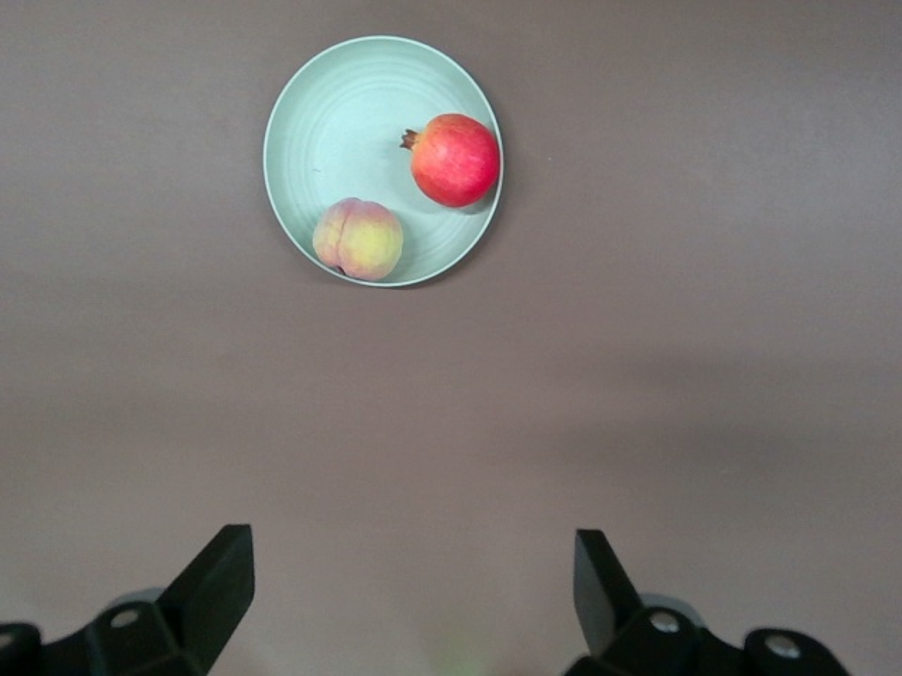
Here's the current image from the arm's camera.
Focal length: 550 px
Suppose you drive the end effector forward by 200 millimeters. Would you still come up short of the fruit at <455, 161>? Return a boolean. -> true
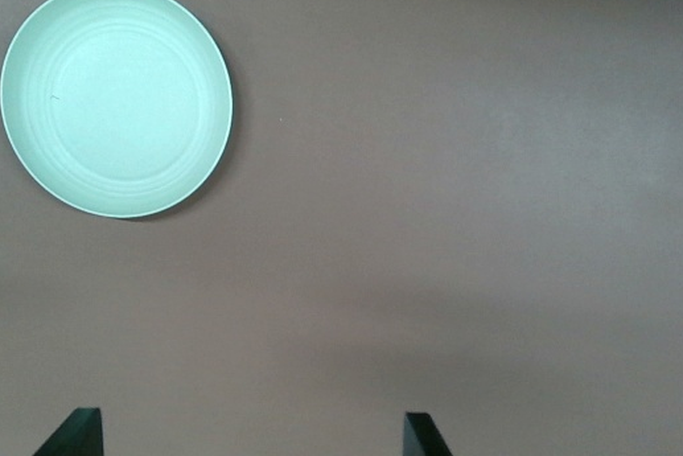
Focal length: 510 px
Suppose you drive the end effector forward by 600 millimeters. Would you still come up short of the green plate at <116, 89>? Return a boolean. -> false
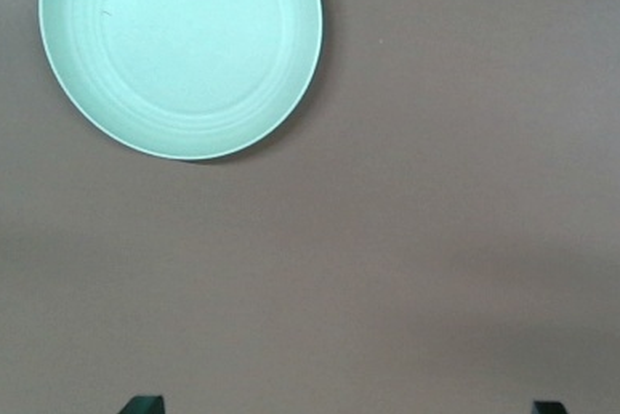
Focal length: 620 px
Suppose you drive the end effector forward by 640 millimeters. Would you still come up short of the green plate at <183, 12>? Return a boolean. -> false
